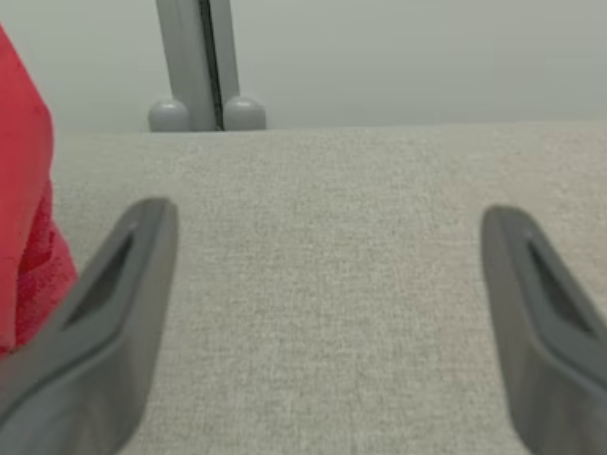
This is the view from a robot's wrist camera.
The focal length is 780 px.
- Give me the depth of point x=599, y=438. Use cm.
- The camera is 7.3 cm from point x=599, y=438.
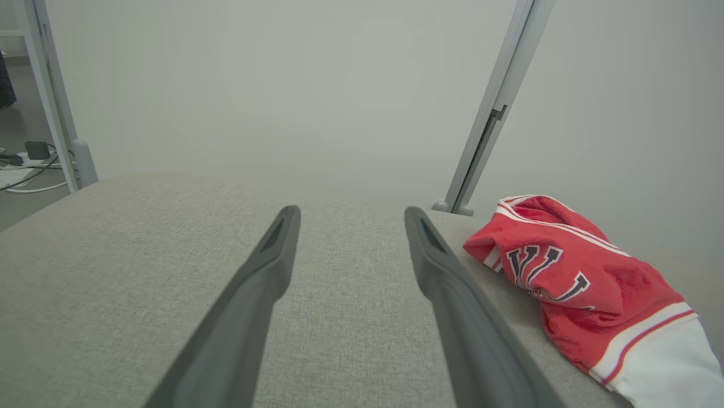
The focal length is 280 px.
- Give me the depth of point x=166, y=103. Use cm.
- The camera is 64.6 cm from point x=166, y=103.
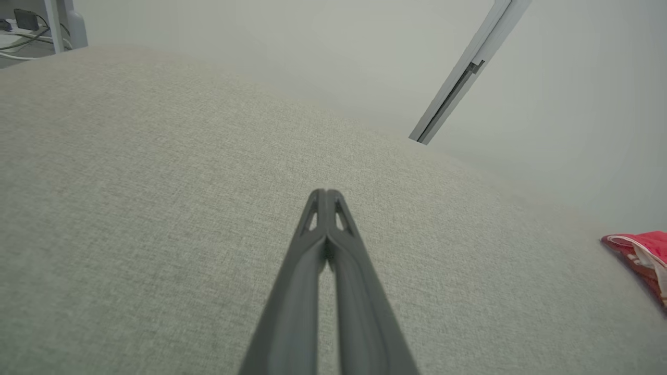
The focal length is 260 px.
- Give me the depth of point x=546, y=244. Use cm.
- The camera is 31.7 cm from point x=546, y=244.
